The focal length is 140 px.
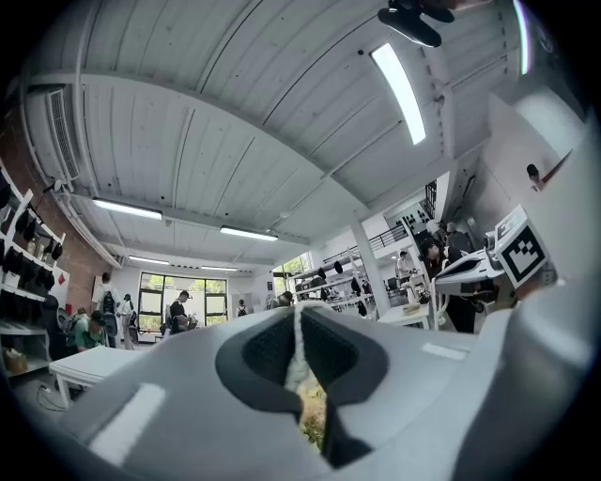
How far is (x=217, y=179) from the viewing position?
1854 mm

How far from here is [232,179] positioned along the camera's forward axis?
75.69 inches

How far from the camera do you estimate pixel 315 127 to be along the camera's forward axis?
4.666 feet

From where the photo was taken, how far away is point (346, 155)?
6.038 ft

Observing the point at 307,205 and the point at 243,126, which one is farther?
the point at 307,205

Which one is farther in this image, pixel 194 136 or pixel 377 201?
pixel 377 201

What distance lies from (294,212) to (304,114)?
6.179 feet

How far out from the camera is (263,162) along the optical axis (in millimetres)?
1776

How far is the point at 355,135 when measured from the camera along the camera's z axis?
155.6 cm

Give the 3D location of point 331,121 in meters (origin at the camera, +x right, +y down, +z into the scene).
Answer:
(0.418, -1.376, 1.371)

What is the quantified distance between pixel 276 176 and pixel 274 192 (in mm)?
348

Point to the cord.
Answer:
(297, 363)

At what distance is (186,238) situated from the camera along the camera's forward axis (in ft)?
9.80

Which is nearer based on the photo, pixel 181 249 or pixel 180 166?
pixel 180 166

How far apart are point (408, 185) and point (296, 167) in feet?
8.01

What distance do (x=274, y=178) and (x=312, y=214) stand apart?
1.32 meters

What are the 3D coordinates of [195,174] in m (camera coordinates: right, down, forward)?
(-1.410, -0.903, 1.663)

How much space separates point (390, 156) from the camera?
188.5 cm
